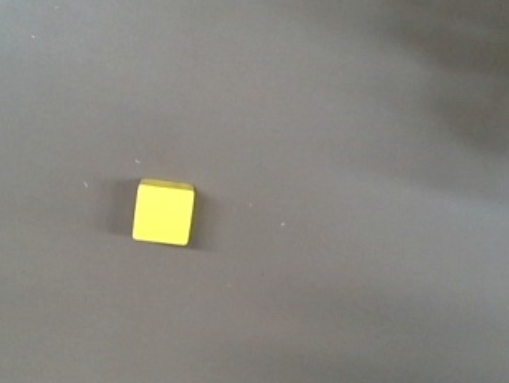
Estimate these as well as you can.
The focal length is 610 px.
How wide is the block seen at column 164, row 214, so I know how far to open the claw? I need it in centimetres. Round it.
5 cm

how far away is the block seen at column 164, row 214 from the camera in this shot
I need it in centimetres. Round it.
53 cm

